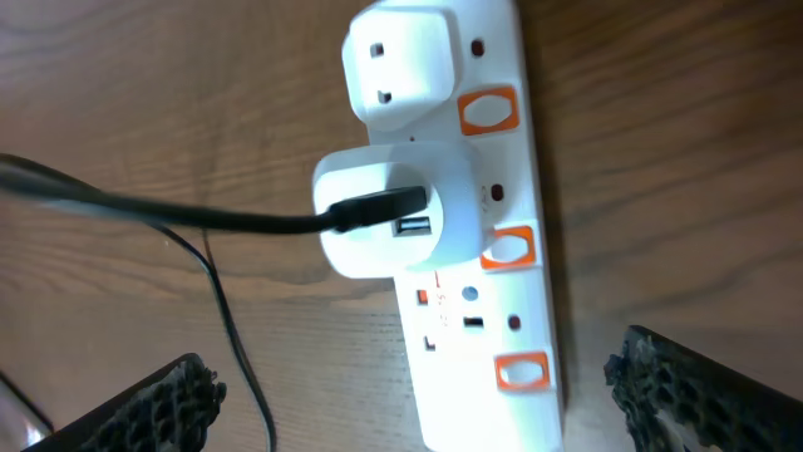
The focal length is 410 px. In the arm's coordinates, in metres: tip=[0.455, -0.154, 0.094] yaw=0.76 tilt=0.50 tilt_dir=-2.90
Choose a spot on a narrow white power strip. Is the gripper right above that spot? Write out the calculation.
Narrow white power strip: pixel (474, 305)
Where the gripper would land: (485, 275)
Offset right in the picture ≈ -0.003 m
Offset up in the picture ≈ -0.014 m
Picture right, in the arm's axes = (cos(yaw), sin(yaw)) = (cos(0.76), sin(0.76)) = (0.725, 0.689)
Picture up, in the arm's axes = (-sin(yaw), cos(yaw)) = (-0.689, 0.725)
Move = offset right × picture right + offset up × picture up = -0.003 × (0.725, 0.689) + (-0.014) × (-0.689, 0.725) = (0.007, -0.012) m
Goal = tip + move = (0.455, -0.154) + (0.007, -0.012) = (0.462, -0.166) m
Length of the move = √(0.007² + (-0.012)²) = 0.014 m
Lined up (within 0.02 m)? 0.014 < 0.02, so yes
